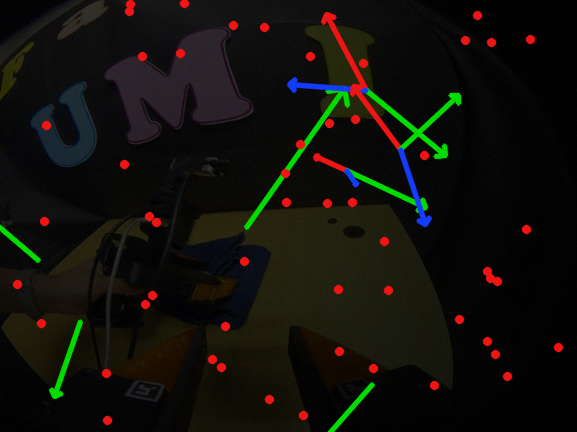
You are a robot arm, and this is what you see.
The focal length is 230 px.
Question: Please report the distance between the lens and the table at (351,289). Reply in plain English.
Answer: The distance between the camera and the table at (351,289) comes out to 0.37 m.

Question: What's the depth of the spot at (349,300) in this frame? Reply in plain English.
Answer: The camera depth at the spot at (349,300) is 0.35 m.

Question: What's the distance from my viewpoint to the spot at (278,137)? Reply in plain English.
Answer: The spot at (278,137) appears at a camera distance of 0.51 m.

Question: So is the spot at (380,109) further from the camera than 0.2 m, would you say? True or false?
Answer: true

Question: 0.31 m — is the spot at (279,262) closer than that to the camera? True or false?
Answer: false

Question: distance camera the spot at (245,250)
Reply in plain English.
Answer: The estimated depth of the spot at (245,250) from the camera is 0.49 m.

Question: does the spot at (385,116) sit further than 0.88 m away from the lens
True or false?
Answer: false

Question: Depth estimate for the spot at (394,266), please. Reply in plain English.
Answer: The photo places the spot at (394,266) at a depth of 0.40 m.

